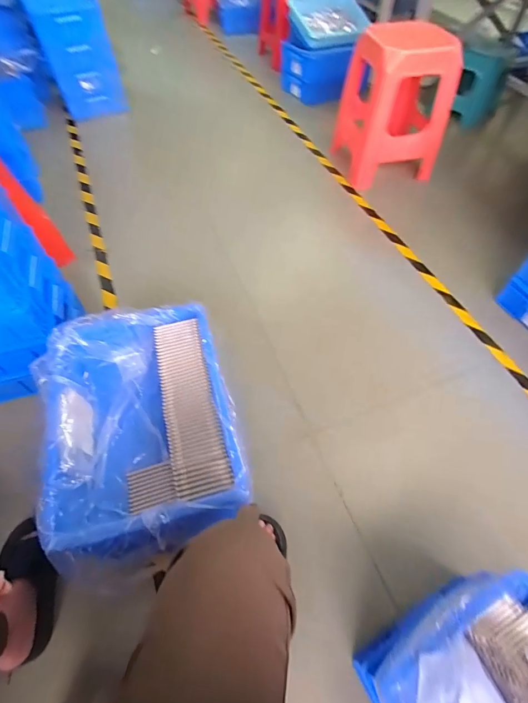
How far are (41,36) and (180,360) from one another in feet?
5.973

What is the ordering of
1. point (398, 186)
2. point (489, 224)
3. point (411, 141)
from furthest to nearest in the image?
point (398, 186) > point (489, 224) > point (411, 141)

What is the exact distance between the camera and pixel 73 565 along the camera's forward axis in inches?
20.39

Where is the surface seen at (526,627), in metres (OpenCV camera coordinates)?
(0.410, 0.431, 0.550)

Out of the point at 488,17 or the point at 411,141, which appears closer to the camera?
the point at 411,141

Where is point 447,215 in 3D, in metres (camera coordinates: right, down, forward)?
(0.882, -0.655, 1.693)

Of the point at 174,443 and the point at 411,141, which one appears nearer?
the point at 174,443

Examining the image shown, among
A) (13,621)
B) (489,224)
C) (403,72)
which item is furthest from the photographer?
(489,224)

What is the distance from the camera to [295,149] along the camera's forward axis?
2.069m

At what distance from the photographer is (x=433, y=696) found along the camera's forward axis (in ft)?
1.538

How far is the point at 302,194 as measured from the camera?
7.108ft

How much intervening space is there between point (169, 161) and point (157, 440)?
182.6 centimetres

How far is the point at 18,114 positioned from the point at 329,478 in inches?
77.71

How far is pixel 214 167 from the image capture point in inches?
83.70

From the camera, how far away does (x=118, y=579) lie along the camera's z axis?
1.819 feet

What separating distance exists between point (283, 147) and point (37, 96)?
4.116 ft

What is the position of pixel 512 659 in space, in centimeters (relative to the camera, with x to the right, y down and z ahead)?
(37.1, 46.1, 52.7)

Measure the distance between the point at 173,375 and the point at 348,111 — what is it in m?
1.417

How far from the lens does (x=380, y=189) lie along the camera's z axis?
181.5 cm

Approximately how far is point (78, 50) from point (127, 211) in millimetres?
911

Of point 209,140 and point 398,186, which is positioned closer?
point 398,186

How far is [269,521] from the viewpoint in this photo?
75.6 cm

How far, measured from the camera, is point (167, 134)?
1.917m
